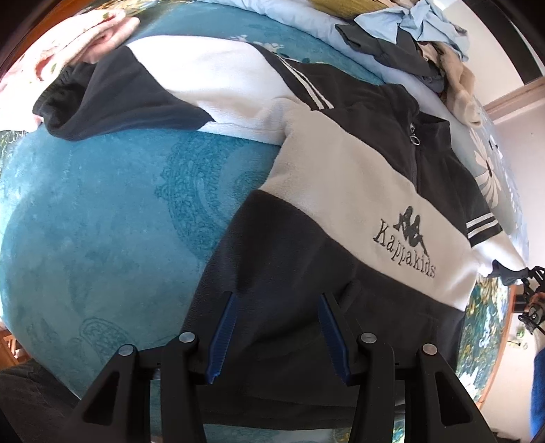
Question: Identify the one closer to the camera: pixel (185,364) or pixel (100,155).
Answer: Pixel (185,364)

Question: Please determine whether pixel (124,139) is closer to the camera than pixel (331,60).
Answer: Yep

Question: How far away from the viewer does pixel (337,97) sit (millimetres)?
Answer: 300 millimetres

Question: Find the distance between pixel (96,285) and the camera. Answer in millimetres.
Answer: 154 millimetres

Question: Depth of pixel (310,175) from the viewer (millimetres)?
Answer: 214 millimetres

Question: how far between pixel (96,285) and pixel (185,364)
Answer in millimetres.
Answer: 177 millimetres

